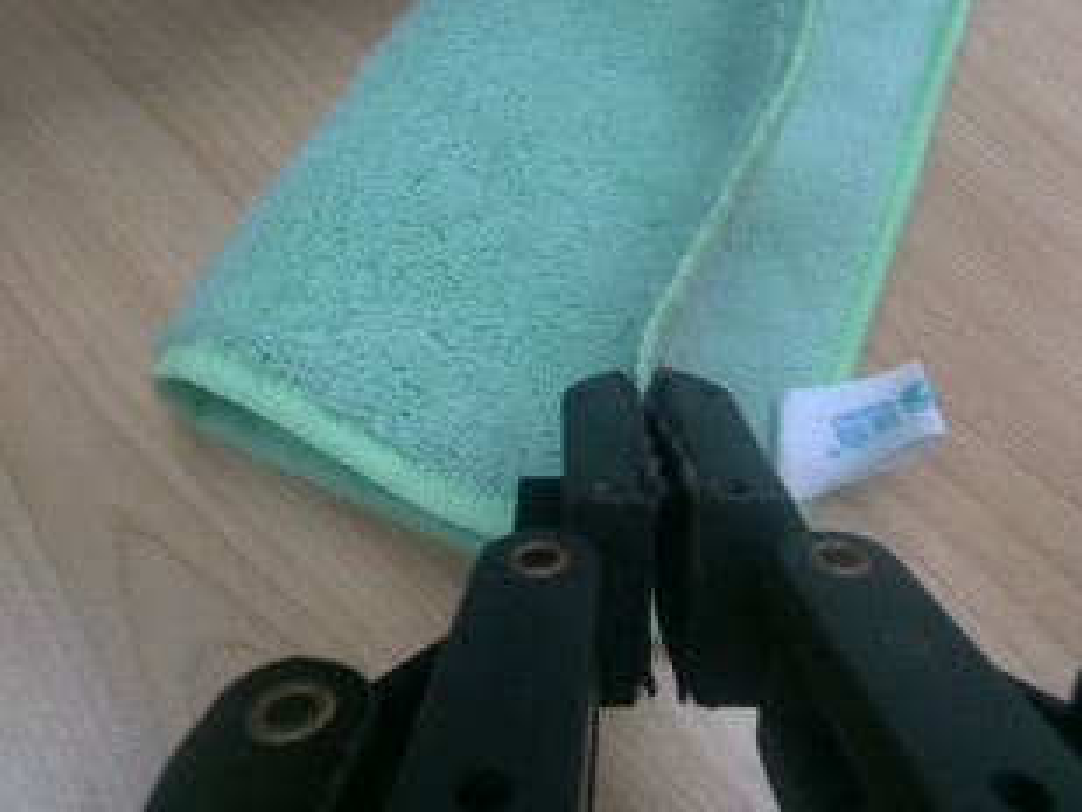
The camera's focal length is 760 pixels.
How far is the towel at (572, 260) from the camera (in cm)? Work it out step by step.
Actual size ≈ 14.8 cm
Edge pixels: (211, 260), (887, 260)
Size in pixels = 887 - 211 = 676 px
Distance from the camera = focal length × actual size / size in pixels = 760 × 14.8 / 676 = 16.6 cm
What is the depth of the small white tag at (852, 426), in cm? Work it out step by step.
Actual size ≈ 1.8 cm
Edge pixels: (836, 385), (871, 473)
Size in pixels = √((871 - 836)² + (473 - 385)²) = 95 px
Distance from the camera = focal length × actual size / size in pixels = 760 × 1.8 / 95 = 14.4 cm
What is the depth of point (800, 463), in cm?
14.4
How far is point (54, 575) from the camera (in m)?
0.137
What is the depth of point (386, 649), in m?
0.133
